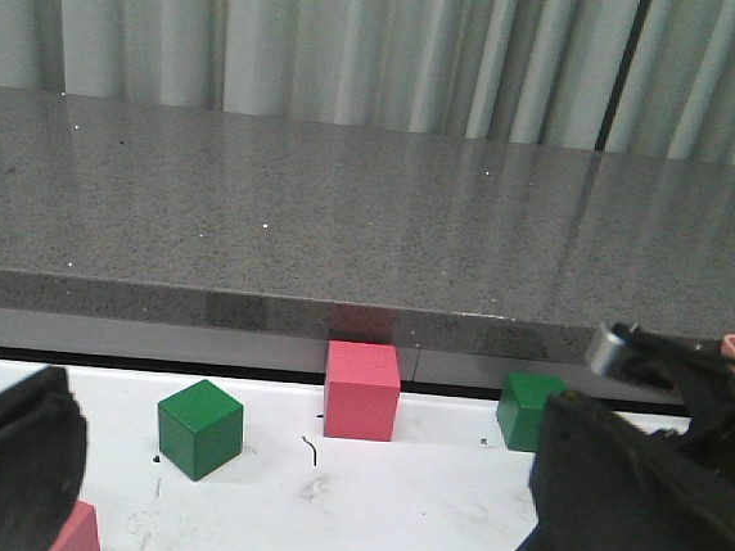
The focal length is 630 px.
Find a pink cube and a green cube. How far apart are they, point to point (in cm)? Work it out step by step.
Pink cube: pixel (363, 388), depth ≈ 51.6 cm
Green cube: pixel (199, 418), depth ≈ 47.7 cm
Gap across the image ≈ 12.7 cm
Depth gap = 51.6 - 47.7 = 3.9 cm
Distance = √(gap across the image² + depth gap²) = √(12.7² + 3.9²) = 13.3 cm
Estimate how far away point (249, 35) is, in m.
1.042
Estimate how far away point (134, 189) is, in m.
0.741
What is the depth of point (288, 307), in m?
0.564
